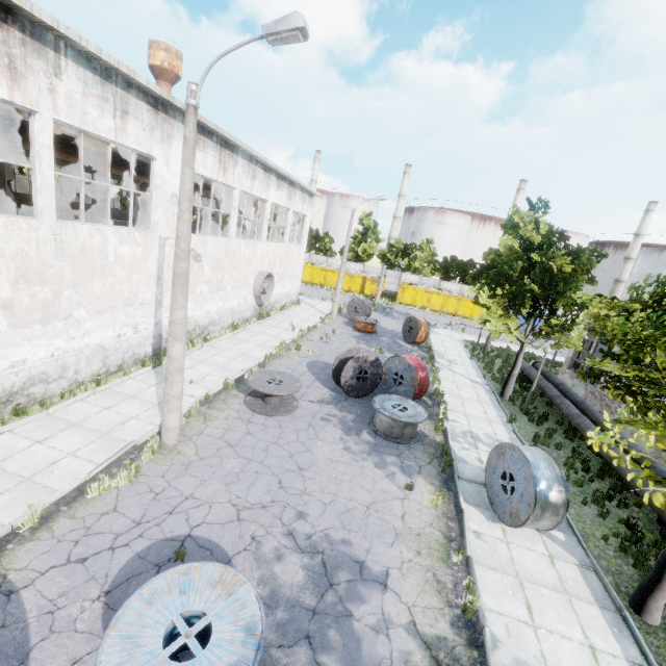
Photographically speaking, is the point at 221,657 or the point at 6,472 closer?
the point at 221,657

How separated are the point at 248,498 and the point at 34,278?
8347 mm

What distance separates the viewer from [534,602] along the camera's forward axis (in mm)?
6875

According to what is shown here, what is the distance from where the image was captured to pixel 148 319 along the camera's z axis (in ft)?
44.9

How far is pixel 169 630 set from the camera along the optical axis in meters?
4.68

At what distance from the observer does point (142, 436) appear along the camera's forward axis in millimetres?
9344

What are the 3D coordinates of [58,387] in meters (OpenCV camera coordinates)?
(-8.74, 1.74, 10.61)

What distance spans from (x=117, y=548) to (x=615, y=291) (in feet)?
301

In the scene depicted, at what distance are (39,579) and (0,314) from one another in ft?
21.6

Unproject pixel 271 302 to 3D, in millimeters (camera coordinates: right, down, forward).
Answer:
(-4817, -2388, 25906)

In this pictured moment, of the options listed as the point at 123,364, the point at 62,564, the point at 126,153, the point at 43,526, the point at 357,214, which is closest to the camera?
the point at 62,564

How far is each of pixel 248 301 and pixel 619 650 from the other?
2087cm

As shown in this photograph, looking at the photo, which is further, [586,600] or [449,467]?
[449,467]

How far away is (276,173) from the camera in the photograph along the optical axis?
70.8 feet

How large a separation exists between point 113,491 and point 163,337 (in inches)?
332

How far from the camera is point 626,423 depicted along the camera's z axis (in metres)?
6.23

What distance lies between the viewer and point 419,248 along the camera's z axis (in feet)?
166

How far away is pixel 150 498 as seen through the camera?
24.9 feet

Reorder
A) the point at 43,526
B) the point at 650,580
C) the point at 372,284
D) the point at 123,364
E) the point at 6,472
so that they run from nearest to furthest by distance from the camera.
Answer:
1. the point at 43,526
2. the point at 650,580
3. the point at 6,472
4. the point at 123,364
5. the point at 372,284

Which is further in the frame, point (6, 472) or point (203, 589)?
point (6, 472)

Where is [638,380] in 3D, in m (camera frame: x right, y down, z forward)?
(5.74, 0.89, 6.25)

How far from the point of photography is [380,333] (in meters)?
26.6

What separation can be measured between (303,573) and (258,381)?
6838 millimetres
